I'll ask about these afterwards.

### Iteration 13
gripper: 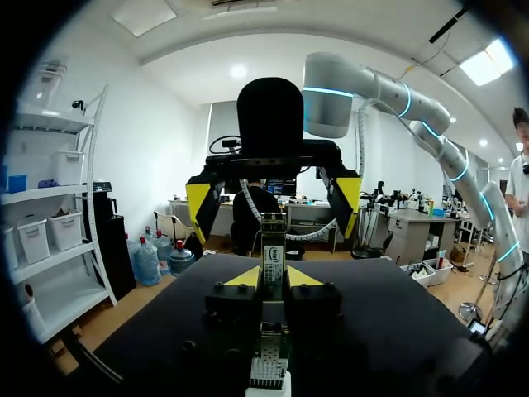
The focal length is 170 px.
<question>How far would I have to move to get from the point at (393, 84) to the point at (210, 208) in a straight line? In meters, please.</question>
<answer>0.4 metres</answer>

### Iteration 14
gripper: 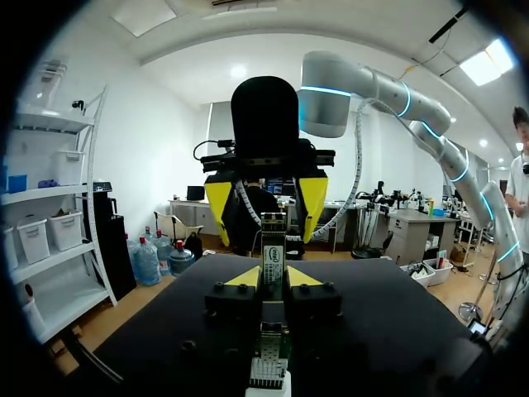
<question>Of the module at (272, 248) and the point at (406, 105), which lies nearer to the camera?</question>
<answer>the module at (272, 248)</answer>
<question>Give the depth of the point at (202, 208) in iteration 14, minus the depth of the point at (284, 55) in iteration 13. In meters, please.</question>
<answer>1.6 metres</answer>
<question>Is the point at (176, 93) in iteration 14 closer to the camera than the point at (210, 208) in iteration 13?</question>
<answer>no</answer>
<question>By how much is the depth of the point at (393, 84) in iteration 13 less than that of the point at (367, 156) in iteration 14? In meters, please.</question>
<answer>2.5 metres</answer>
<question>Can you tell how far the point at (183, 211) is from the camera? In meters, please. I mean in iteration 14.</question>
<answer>2.8 metres</answer>
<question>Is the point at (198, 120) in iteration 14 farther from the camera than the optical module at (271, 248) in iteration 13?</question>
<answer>yes</answer>
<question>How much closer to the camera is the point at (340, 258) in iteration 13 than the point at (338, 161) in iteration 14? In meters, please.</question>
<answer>0.5 metres</answer>
